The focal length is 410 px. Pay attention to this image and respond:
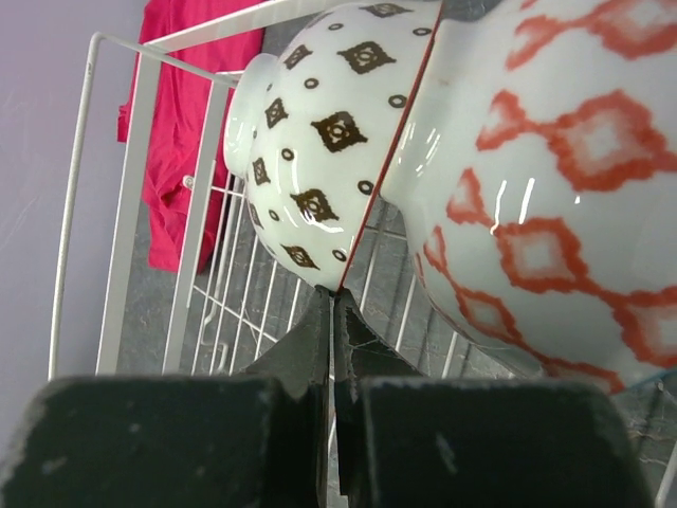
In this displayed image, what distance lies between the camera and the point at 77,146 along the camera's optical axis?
0.257 meters

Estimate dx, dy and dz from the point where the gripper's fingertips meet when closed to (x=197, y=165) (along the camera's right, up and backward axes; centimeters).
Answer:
(-10.9, 8.7, -17.5)

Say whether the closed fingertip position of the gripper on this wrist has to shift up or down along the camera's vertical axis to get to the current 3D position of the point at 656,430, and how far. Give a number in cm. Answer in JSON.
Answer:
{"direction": "down", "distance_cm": 5.2}

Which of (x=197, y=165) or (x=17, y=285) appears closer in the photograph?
(x=197, y=165)

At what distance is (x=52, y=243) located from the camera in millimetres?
626

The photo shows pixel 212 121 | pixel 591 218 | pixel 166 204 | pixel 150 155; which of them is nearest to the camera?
pixel 591 218

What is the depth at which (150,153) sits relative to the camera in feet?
1.614

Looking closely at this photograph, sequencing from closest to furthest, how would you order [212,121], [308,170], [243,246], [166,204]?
1. [308,170]
2. [212,121]
3. [243,246]
4. [166,204]

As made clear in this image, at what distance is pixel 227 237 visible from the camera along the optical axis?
393mm

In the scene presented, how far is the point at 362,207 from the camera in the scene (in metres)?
0.112

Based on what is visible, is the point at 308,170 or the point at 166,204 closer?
the point at 308,170

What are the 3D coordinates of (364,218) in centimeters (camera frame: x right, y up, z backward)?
(0.7, 1.0, -11.3)

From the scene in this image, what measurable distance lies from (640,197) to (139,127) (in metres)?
0.301

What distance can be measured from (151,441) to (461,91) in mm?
79

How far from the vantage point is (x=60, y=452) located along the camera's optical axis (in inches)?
1.20

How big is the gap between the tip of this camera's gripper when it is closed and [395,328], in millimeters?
112

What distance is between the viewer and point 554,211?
0.069 metres

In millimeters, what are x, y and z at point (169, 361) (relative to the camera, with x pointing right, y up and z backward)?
(-143, -90, -349)

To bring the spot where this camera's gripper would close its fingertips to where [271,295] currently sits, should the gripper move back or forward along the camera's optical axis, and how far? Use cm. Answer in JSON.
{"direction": "forward", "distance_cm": 19.3}

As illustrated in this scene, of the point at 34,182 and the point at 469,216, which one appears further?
the point at 34,182

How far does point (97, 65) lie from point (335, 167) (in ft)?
2.157

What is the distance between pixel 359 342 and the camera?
94 millimetres

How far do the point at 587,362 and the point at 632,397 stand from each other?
0.122m

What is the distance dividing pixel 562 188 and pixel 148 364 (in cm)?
54.9

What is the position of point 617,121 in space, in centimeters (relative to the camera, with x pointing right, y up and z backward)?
(4.2, 2.0, -6.2)

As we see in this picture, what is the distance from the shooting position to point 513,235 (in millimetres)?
75

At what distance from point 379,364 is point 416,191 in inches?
1.58
